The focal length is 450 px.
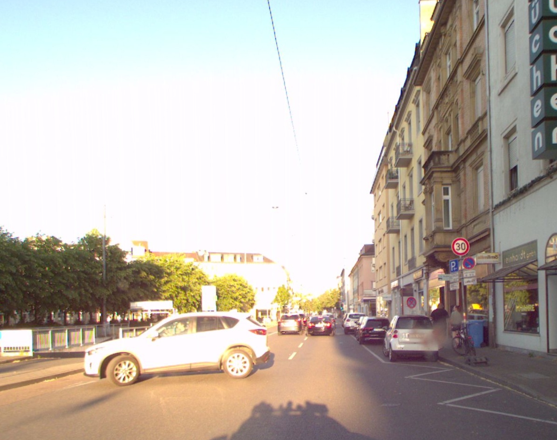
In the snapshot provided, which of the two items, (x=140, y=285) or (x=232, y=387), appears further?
(x=140, y=285)

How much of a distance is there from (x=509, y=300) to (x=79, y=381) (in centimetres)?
1404

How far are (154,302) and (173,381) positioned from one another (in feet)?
111

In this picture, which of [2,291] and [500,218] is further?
[2,291]

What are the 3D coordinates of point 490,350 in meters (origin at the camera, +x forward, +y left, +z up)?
(15.33, -7.77, -4.62)

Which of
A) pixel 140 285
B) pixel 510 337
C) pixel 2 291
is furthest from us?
pixel 140 285

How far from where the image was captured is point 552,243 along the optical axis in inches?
491

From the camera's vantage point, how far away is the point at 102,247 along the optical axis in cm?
3890

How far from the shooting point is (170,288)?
46289 millimetres

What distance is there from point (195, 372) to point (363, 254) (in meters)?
67.4

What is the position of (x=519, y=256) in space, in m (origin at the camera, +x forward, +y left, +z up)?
(14.33, -8.01, -1.14)

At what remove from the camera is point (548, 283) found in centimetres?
1235

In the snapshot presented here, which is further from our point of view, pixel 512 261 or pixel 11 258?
pixel 11 258

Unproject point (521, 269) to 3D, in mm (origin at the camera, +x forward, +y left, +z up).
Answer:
(15554, -8807, -1719)

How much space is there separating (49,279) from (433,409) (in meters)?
33.3

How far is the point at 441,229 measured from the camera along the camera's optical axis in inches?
840

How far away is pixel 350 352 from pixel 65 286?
82.0 feet

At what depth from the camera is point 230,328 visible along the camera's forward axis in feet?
36.5

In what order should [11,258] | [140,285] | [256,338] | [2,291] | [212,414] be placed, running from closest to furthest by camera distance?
1. [212,414]
2. [256,338]
3. [2,291]
4. [11,258]
5. [140,285]

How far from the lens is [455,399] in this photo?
7.44 meters

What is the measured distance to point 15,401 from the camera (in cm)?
938

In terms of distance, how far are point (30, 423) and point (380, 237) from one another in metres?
48.1

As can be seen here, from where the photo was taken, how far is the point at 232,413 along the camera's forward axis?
6.86 metres
